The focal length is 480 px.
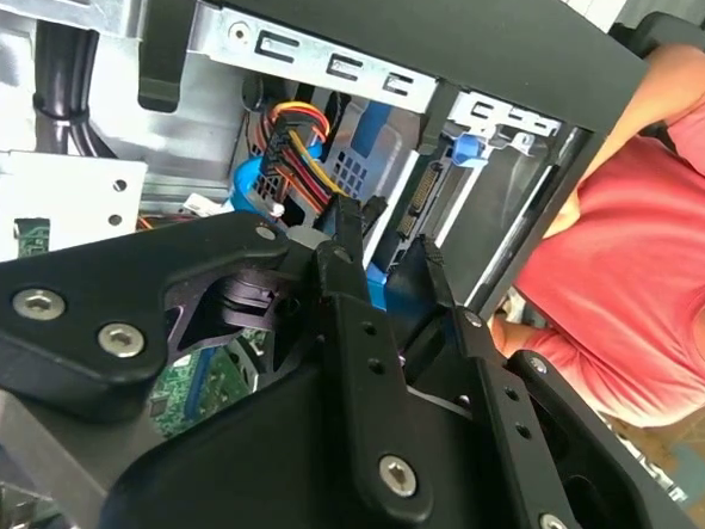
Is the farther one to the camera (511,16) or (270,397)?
(511,16)

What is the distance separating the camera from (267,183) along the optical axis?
0.902 feet

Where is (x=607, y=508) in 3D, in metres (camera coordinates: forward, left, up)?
(0.086, -0.047, -0.045)

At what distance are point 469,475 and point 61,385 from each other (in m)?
0.062

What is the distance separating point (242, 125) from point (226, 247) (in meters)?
0.235

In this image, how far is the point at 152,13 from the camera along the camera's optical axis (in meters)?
0.097

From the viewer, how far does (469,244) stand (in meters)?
0.286

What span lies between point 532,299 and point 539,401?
797 mm

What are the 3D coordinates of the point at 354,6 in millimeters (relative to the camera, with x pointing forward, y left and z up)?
(120, -1, 65)

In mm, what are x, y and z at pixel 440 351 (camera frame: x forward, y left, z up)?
(115, -21, -21)

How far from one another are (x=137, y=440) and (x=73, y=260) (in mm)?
31

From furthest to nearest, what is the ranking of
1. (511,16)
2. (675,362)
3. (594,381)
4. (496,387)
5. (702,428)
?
(702,428), (594,381), (675,362), (511,16), (496,387)

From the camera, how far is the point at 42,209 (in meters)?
0.111

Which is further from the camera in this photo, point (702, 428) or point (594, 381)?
point (702, 428)

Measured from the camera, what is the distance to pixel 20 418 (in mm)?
61

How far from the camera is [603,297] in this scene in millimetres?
753

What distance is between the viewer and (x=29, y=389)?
61 millimetres

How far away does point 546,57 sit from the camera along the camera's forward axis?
6.89 inches

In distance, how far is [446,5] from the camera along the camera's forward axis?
0.446 feet

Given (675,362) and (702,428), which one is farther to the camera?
(702,428)

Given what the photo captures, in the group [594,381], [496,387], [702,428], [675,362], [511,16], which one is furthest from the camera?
[702,428]

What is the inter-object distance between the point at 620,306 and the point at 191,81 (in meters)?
0.711

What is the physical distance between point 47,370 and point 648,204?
2.685 ft
